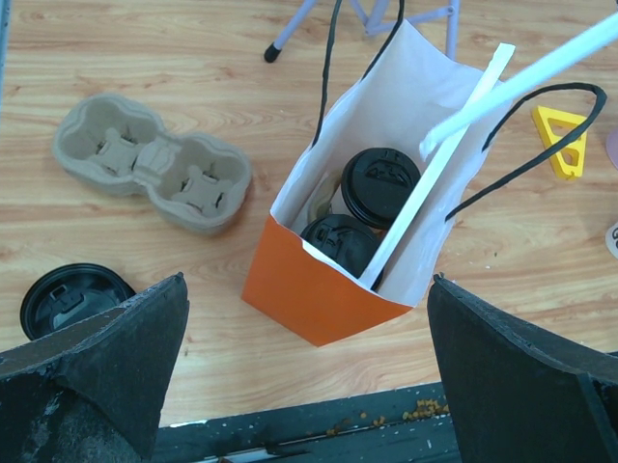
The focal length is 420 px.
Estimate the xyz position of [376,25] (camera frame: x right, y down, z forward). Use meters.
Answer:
(0.103, -0.316, 0.638)

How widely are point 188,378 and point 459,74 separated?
0.405 metres

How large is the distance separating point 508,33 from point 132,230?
0.732m

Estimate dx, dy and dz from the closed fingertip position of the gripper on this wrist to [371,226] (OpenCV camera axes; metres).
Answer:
(0.064, -0.024, 0.274)

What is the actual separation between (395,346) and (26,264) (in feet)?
1.445

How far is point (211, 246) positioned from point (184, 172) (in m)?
0.095

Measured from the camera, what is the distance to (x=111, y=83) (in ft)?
1.863

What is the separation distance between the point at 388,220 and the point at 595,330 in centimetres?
39.3

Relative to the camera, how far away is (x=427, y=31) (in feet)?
2.368

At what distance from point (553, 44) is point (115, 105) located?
2.538 ft

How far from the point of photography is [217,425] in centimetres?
45.9

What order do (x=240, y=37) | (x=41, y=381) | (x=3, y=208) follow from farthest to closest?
(x=240, y=37), (x=3, y=208), (x=41, y=381)

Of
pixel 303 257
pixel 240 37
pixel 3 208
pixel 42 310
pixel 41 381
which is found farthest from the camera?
pixel 240 37

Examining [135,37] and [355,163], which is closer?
[355,163]

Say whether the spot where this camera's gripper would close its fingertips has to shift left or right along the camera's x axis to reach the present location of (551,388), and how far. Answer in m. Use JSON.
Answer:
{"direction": "right", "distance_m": 0.044}

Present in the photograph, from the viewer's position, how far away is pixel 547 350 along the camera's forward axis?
82 mm

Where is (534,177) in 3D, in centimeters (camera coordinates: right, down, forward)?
(35.8, -8.6, 65.6)

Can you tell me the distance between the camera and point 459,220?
60.0 cm

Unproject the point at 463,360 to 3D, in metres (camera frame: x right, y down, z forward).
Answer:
(0.043, 0.036, 0.114)

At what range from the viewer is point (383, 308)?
10.75 inches

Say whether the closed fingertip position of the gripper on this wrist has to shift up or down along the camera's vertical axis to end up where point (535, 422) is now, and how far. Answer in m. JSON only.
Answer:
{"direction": "down", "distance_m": 0.018}

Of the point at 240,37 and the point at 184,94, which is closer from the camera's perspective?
the point at 184,94

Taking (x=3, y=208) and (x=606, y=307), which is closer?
(x=3, y=208)

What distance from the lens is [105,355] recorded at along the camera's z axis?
0.088m

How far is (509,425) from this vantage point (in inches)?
3.49

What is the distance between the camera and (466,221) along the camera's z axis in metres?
0.601

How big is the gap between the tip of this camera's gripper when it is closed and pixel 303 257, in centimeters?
12.3
